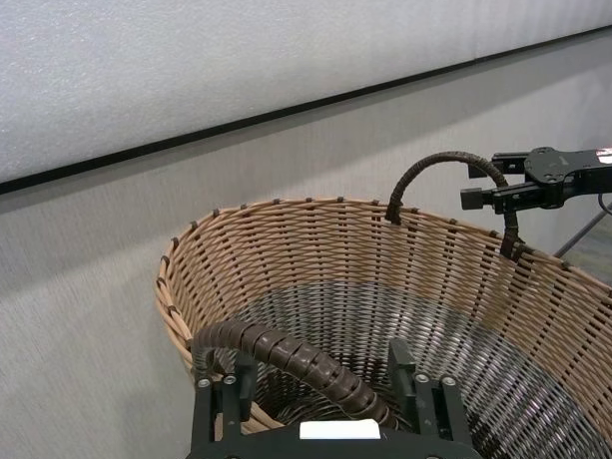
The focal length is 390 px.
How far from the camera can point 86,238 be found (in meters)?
0.457

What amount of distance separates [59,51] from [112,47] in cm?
4.9

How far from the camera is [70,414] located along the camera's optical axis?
514 mm

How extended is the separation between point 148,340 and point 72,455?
0.189 m

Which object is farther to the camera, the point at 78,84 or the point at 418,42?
the point at 418,42

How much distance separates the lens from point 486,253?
0.419 meters

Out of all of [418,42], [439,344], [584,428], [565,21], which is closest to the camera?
[584,428]

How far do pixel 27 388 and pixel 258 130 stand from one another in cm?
44.5

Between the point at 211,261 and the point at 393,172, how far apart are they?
0.490 meters

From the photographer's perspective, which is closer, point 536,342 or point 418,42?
point 536,342

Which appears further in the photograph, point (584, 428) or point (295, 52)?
point (295, 52)

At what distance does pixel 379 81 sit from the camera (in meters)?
0.656

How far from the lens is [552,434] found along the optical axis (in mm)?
364

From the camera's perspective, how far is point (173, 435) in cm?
64.9

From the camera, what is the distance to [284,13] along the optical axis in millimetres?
502

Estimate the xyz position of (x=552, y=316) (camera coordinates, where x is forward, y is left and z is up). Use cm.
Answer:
(37.5, -23.6, -8.4)

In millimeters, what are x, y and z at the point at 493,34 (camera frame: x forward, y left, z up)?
(821, -389, 405)

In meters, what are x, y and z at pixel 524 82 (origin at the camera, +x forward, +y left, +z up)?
(1.043, -0.576, 0.388)

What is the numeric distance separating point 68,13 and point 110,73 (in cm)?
5.9

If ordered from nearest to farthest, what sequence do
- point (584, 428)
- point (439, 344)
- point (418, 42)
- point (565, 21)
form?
1. point (584, 428)
2. point (439, 344)
3. point (418, 42)
4. point (565, 21)

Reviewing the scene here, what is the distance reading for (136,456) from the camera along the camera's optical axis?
0.611 metres

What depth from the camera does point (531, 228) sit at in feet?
4.633

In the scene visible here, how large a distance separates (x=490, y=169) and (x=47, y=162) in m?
0.442
